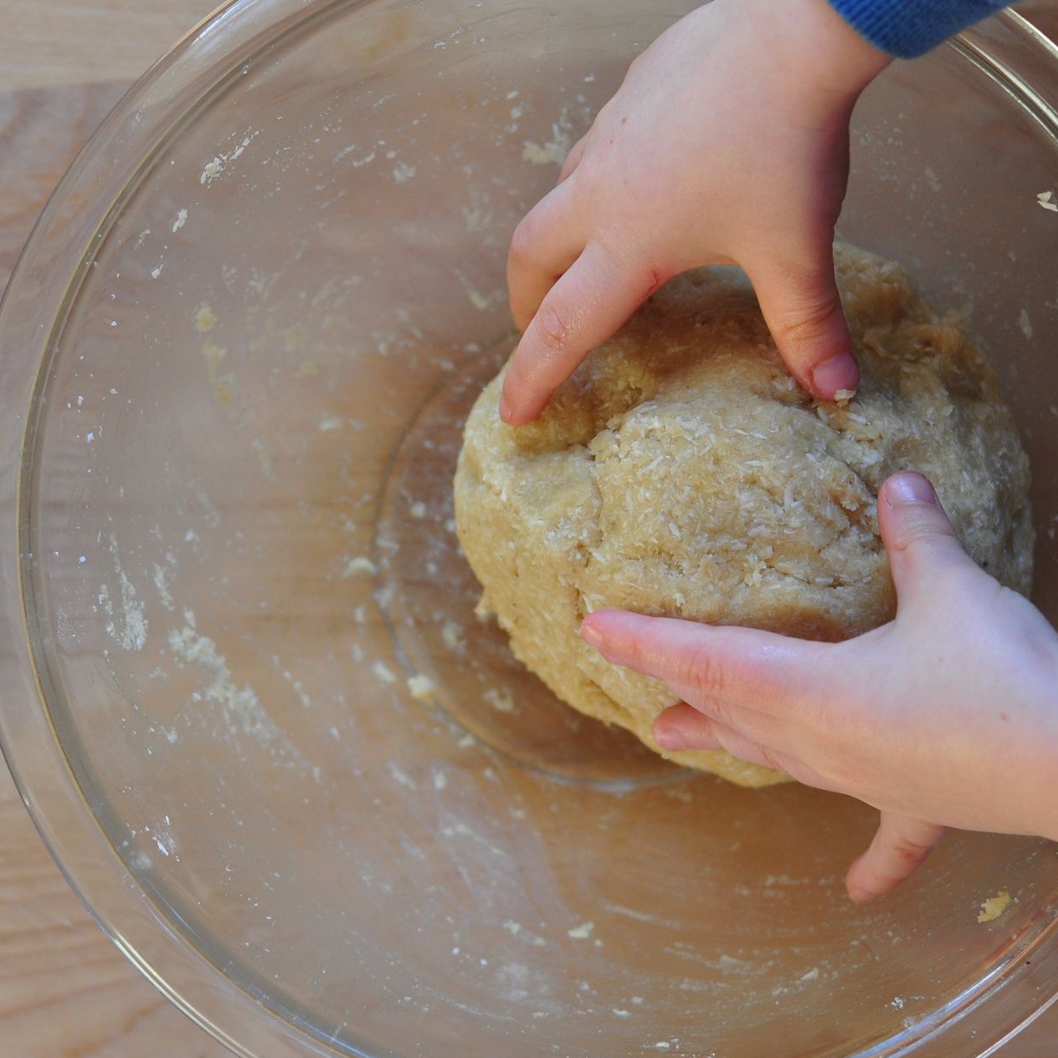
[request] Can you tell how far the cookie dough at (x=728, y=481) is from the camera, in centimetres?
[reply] 32.7 cm.
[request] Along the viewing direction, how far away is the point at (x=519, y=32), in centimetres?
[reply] 36.7 cm.
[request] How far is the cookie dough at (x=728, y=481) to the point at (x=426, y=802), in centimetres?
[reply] 12.3 cm.
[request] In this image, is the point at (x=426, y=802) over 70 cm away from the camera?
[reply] No.
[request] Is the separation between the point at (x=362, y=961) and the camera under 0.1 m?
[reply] No.
